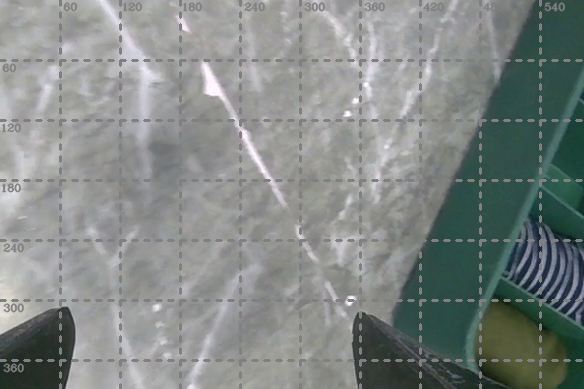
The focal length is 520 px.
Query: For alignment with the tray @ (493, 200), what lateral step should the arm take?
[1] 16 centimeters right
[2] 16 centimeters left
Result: 1
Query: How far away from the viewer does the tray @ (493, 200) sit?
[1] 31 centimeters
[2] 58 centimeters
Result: 1
